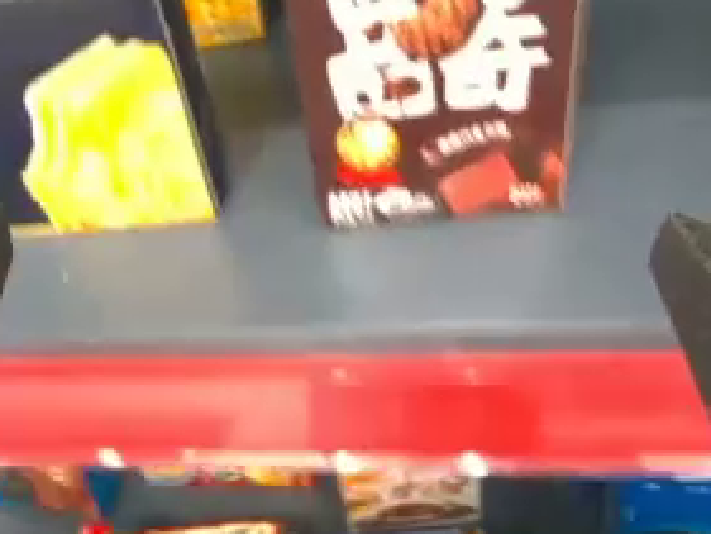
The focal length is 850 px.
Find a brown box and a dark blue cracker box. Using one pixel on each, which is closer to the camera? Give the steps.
Brown box: at (431, 24), depth ≈ 25.9 cm
Dark blue cracker box: at (3, 97), depth ≈ 30.2 cm
Compare the depths: 25.9 < 30.2
Closer to the camera: brown box
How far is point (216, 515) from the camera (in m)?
0.68
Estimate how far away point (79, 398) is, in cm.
30.7
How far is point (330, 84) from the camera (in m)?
0.28
